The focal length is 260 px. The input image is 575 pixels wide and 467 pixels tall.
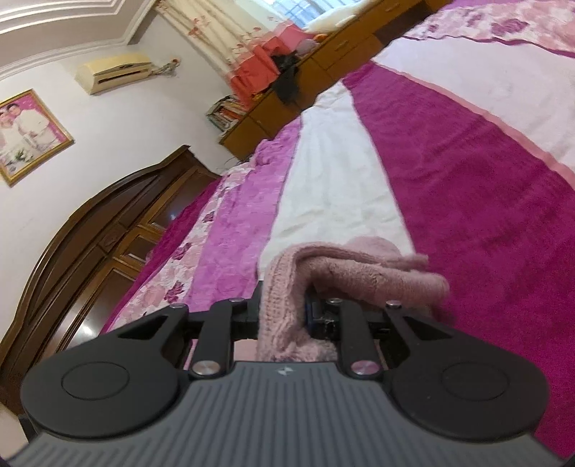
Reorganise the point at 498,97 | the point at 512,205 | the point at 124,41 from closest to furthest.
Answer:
the point at 512,205, the point at 498,97, the point at 124,41

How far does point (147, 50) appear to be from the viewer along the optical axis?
2.303m

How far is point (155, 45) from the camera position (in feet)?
7.459

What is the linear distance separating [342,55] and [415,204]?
2.050 meters

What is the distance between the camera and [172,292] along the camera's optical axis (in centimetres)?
80.0

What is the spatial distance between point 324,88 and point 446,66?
5.735 ft

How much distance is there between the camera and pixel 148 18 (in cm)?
203.2

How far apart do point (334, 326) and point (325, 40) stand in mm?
2300

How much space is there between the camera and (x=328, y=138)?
722 millimetres

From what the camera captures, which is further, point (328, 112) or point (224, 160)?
point (224, 160)

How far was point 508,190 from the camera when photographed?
7.58 inches

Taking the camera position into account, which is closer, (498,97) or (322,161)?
(498,97)

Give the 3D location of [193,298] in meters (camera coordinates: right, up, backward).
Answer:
(-0.226, -0.179, -0.614)

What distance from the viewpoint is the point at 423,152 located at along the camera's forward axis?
342 millimetres

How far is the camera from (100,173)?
1.370m

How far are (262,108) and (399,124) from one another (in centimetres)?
200.6

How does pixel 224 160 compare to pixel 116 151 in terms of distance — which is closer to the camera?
pixel 116 151

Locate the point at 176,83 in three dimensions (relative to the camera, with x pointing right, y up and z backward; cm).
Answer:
(-120.1, 156.1, -247.4)

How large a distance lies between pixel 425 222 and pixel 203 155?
7.345 feet

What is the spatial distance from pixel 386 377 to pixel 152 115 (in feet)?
8.122

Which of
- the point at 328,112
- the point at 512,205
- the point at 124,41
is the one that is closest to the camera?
the point at 512,205

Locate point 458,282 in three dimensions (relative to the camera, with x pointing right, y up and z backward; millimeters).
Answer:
(151, -50, -197)

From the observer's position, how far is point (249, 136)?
239.8 cm
